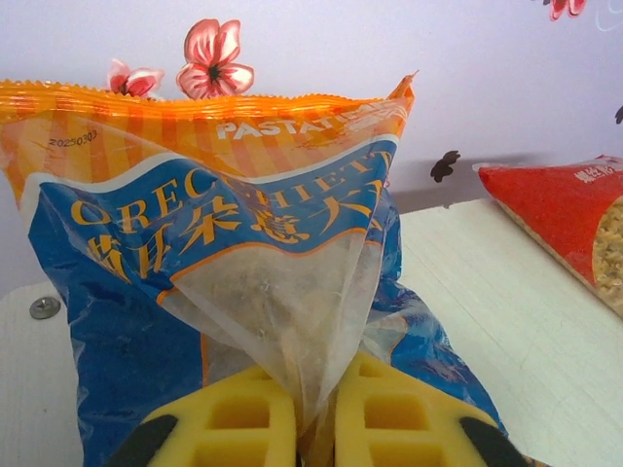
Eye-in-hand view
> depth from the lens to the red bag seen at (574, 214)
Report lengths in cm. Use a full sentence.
From where the picture was taken, the red bag seen at (574, 214) is about 28.5 cm away.
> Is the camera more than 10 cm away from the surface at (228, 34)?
yep
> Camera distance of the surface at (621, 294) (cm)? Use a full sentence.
The range from the camera to the surface at (621, 294) is 25.5 cm.
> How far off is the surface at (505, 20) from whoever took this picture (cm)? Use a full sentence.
From where the picture was taken, the surface at (505, 20) is about 34.8 cm away.
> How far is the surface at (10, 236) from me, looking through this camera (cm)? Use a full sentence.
The surface at (10, 236) appears at a camera distance of 31.8 cm.
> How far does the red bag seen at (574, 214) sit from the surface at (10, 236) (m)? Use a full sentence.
The red bag seen at (574, 214) lies at a distance from the surface at (10, 236) of about 0.453 m.
